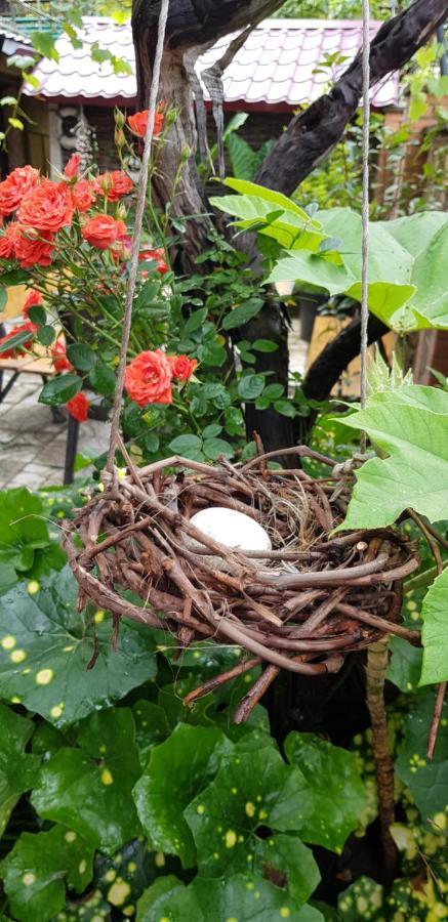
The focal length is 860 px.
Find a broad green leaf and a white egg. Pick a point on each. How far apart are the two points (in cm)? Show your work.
Broad green leaf: at (94, 782), depth: about 81.3 cm
White egg: at (229, 533), depth: about 65.5 cm
Difference in the image plane: about 28.0 cm
Depth difference = 81.3 - 65.5 = 15.8 cm
Straight-line distance = sqrt(difference in the image plane^2 + depth difference^2) = sqrt(28.0^2 + 15.8^2) = 32.2 cm
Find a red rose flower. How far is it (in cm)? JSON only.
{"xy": [149, 378], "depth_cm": 73.1}
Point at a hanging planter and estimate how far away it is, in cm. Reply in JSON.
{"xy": [245, 585], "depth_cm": 55.5}
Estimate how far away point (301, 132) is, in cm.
97.4
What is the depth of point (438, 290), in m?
0.76
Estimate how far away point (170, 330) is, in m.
0.93
